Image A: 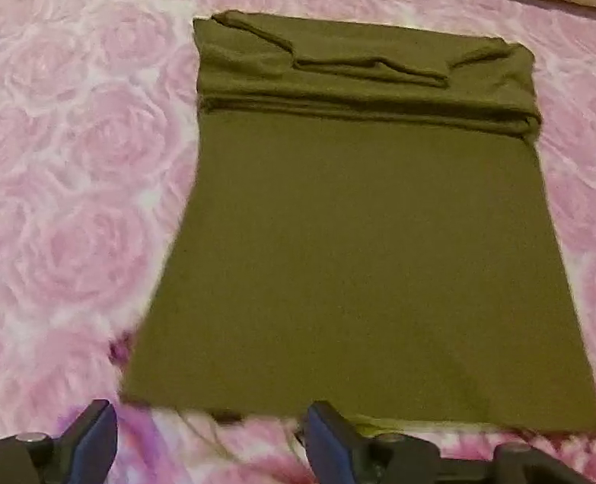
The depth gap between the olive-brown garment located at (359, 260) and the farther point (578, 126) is 129 mm.
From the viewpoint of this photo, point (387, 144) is 572 mm away.
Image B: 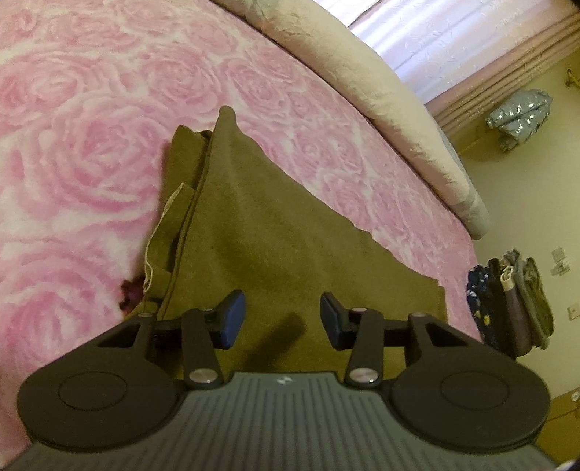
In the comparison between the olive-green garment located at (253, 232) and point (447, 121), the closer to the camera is the olive-green garment located at (253, 232).
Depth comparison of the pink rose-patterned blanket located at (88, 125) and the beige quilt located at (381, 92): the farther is the beige quilt.
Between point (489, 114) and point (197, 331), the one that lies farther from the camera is point (489, 114).
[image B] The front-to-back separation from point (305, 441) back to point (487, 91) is 1404 mm.
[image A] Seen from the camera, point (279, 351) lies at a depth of 443 mm.
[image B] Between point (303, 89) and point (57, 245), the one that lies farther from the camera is point (303, 89).
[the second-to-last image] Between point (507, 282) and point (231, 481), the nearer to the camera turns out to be point (231, 481).
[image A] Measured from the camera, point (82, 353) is 429 mm away.
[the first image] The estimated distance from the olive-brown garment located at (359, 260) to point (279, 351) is 109 mm.
